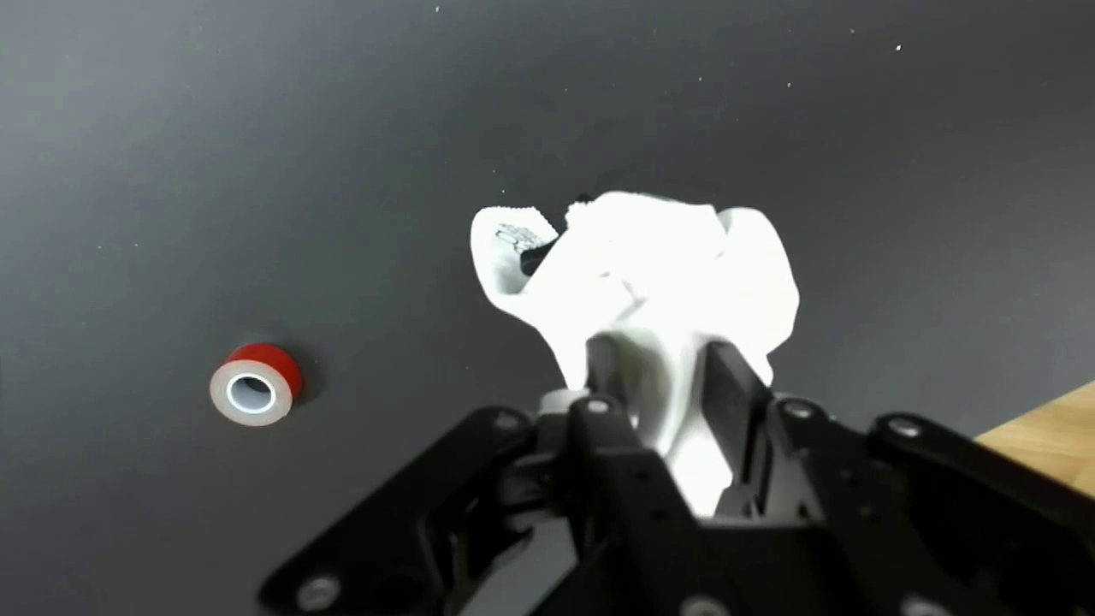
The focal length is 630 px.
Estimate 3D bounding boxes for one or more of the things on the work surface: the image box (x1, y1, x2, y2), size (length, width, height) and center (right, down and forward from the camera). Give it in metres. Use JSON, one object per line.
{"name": "red tape roll", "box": [210, 344, 303, 426], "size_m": [0.055, 0.049, 0.025], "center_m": [-0.196, 0.050, 0.430]}

